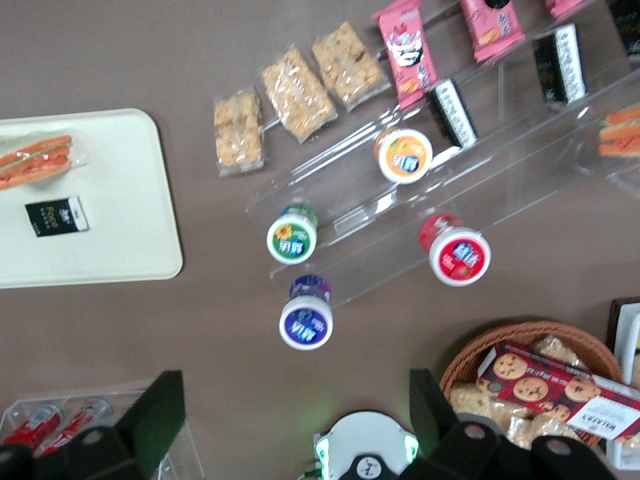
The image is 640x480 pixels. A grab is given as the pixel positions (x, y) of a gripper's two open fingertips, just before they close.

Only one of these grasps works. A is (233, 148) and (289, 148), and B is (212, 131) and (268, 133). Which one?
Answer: B

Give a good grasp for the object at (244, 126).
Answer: [[211, 134], [270, 128]]

